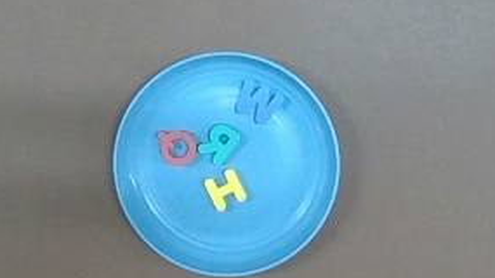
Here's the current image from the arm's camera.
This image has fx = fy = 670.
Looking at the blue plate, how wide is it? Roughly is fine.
8 inches
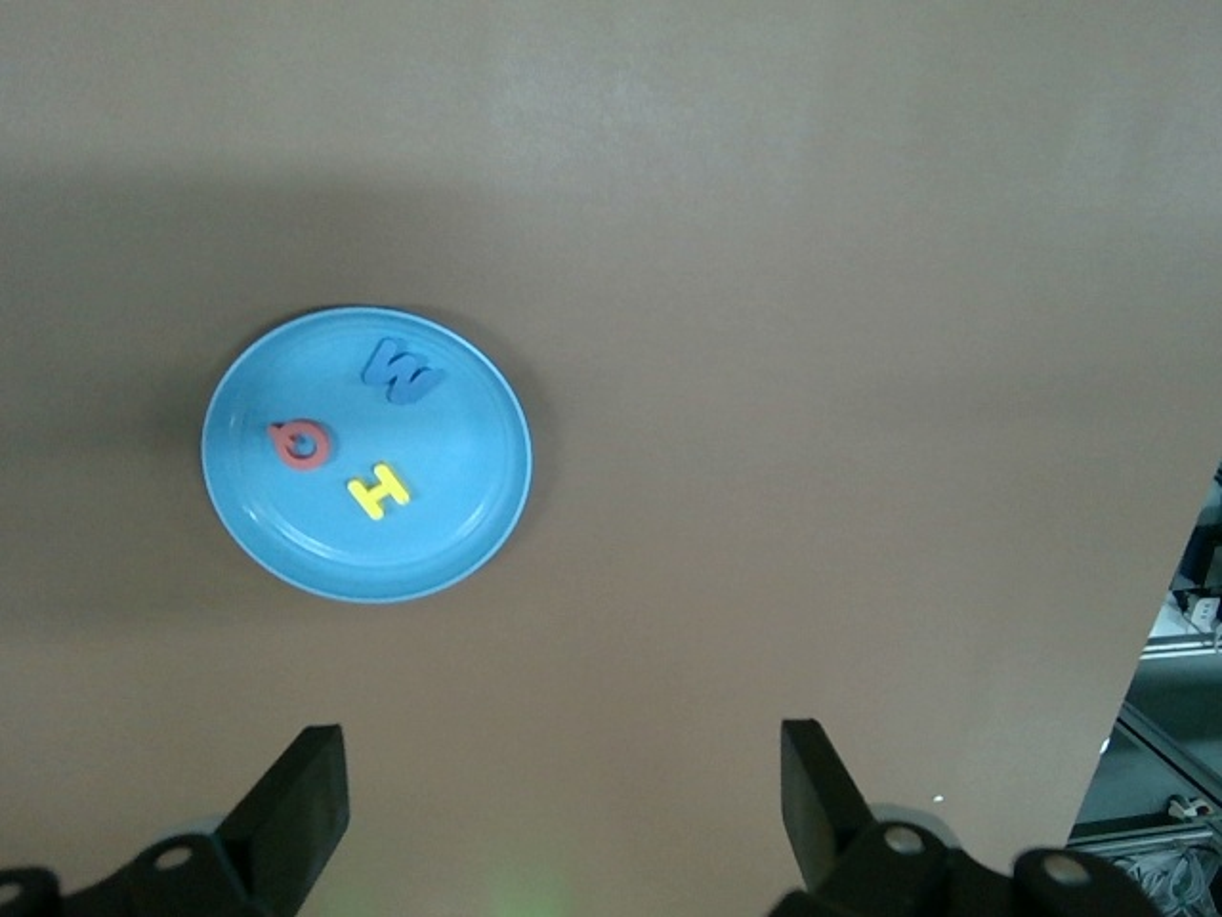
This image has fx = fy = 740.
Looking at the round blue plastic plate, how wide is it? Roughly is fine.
8 inches
